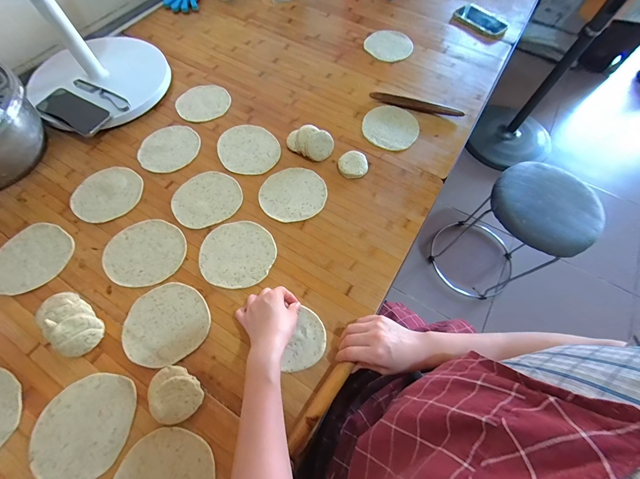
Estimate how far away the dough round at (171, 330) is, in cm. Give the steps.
Endpoints: (123, 323), (211, 323)
Physical size ≈ 14.5 cm
Size in pixels = 211 − 123 = 88 px
Focal length ≈ 280 px
Depth = focal length × physical size ÷ size in pixels = 280 × 14.5 ÷ 88 = 46.1 cm
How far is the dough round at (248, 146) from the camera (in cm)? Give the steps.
Endpoints: (216, 148), (281, 148)
Physical size ≈ 14.4 cm
Size in pixels = 281 − 216 = 65 px
Depth = focal length × physical size ÷ size in pixels = 280 × 14.4 ÷ 65 = 62.0 cm
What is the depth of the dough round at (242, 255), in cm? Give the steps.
Endpoints: (198, 255), (276, 255)
Physical size ≈ 14.4 cm
Size in pixels = 276 − 198 = 78 px
Depth = focal length × physical size ÷ size in pixels = 280 × 14.4 ÷ 78 = 51.7 cm
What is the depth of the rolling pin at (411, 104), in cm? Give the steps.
Endpoints: (369, 94), (463, 116)
Physical size ≈ 23.4 cm
Size in pixels = √((463 − 369)² + (116 − 94)²) = 97 px
Depth = focal length × physical size ÷ size in pixels = 280 × 23.4 ÷ 97 = 67.5 cm
